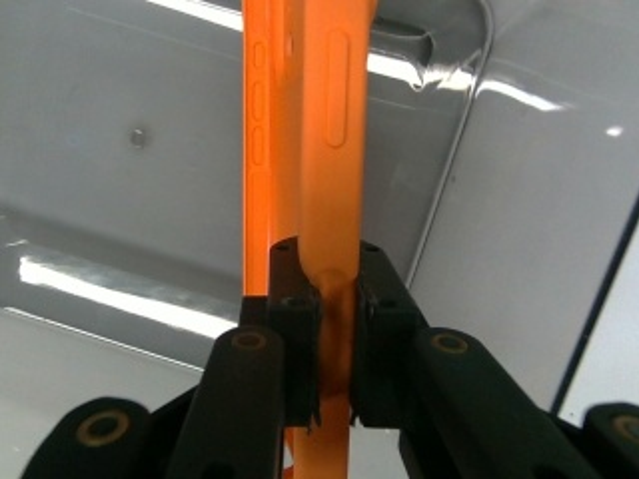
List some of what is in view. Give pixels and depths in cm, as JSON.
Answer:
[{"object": "orange phone case", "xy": [310, 150], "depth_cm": 7.5}]

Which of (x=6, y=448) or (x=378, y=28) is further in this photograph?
(x=6, y=448)

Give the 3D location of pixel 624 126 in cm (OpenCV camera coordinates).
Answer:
(10.4, -3.9, 15.9)

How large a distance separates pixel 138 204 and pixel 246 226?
43mm

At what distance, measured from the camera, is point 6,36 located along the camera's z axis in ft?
0.496

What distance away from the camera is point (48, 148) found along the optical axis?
15.7cm

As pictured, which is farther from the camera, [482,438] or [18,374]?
[18,374]

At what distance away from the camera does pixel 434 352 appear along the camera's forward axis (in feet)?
0.226

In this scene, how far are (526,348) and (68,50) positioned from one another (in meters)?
0.204

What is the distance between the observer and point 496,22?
0.153 metres

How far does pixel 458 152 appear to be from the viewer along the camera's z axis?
0.523 ft

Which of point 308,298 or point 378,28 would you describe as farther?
point 378,28

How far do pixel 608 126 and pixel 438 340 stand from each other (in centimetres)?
13.1

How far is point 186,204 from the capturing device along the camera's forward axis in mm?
160

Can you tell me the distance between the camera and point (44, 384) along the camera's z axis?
0.171m

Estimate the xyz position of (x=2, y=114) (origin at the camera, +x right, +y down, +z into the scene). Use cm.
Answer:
(-12.2, -4.8, 15.5)

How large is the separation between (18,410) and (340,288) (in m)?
0.173

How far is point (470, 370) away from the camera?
0.214 feet
